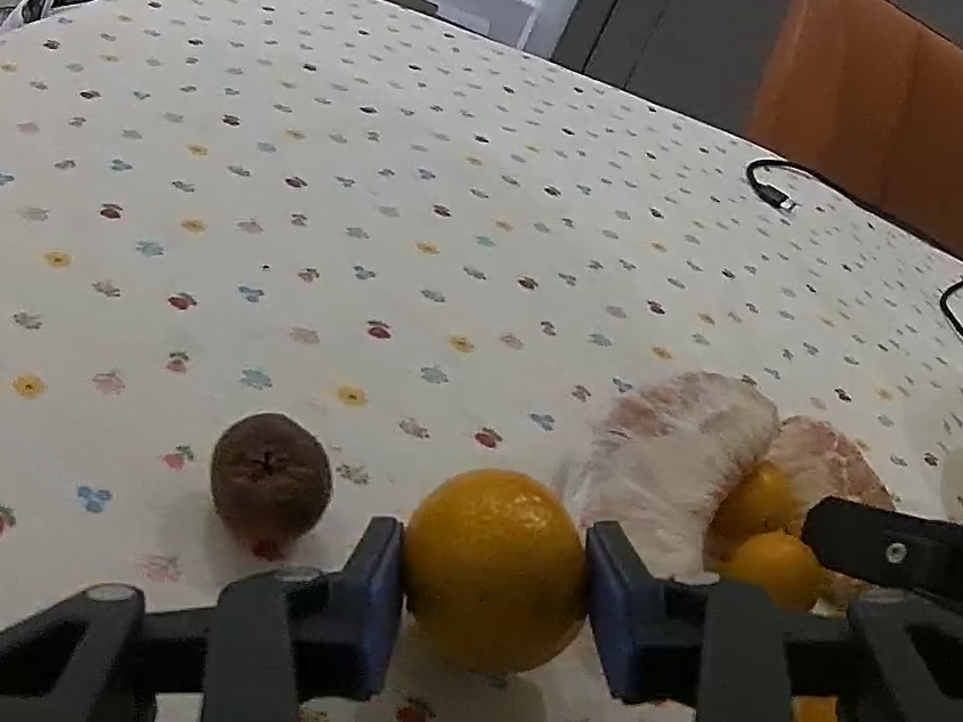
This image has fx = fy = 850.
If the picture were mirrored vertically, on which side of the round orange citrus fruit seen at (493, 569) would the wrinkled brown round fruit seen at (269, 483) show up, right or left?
left
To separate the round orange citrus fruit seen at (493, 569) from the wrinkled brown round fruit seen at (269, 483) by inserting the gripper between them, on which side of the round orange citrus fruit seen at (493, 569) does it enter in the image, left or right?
left
